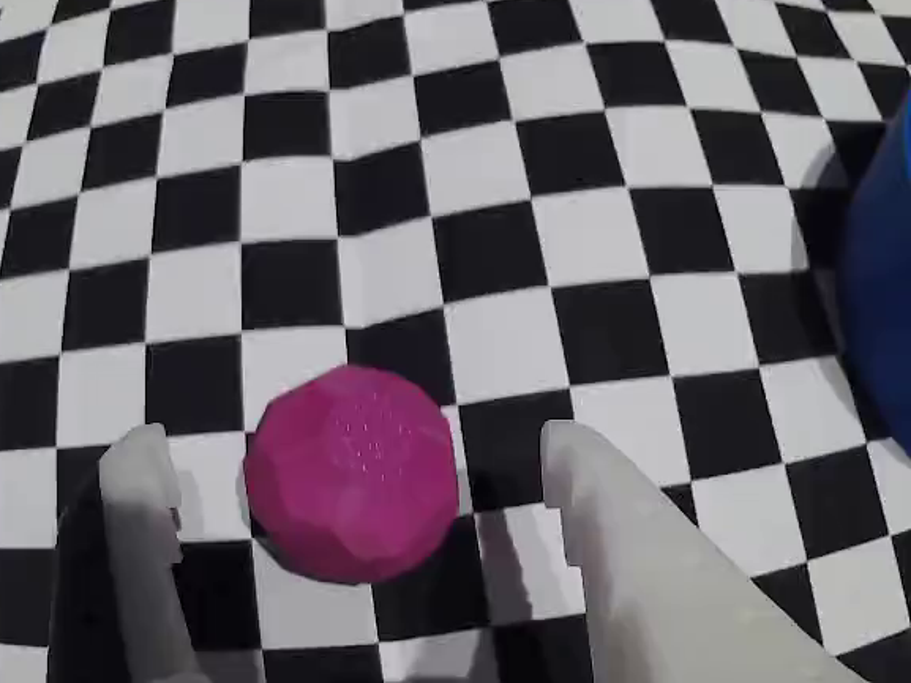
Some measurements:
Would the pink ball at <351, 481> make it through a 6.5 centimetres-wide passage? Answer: Yes
